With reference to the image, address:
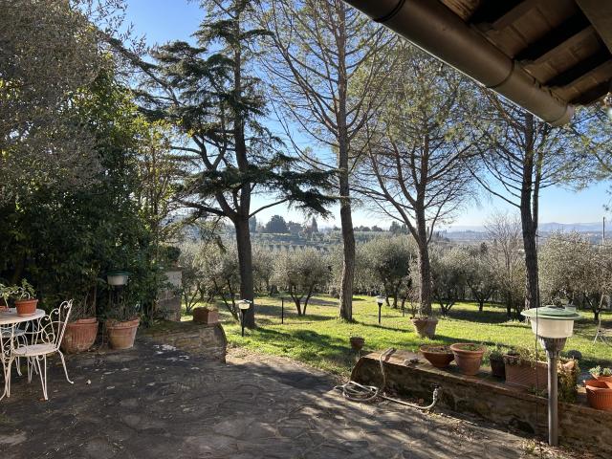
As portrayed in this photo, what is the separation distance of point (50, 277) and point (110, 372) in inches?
77.5

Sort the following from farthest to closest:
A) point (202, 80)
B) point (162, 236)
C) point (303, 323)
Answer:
point (303, 323)
point (202, 80)
point (162, 236)

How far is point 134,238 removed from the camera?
633cm

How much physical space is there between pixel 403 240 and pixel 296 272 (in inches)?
272

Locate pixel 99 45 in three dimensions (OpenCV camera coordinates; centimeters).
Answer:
(-272, -243, 505)

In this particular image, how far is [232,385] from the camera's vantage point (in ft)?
13.3

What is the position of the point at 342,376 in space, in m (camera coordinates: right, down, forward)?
(0.52, 2.08, 5.43)

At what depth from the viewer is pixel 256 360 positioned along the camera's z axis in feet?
21.6

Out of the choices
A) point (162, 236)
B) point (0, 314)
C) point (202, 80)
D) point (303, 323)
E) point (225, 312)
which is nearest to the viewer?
point (0, 314)

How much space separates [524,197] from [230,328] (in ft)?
31.1

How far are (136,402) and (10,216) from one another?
132 inches

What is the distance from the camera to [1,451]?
8.57ft

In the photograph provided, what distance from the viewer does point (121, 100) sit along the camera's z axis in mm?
6328

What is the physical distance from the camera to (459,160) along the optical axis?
12.5 metres

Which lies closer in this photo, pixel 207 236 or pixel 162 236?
pixel 162 236

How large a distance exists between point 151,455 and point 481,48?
3.02 meters

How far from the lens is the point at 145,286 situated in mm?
6199

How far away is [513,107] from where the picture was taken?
34.9 ft

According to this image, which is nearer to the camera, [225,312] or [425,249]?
[425,249]

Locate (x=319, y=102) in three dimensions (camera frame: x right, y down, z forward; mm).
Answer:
(434, -3964, 12000)

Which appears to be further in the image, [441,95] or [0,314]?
[441,95]

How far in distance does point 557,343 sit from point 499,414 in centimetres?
96

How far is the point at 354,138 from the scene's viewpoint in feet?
43.4
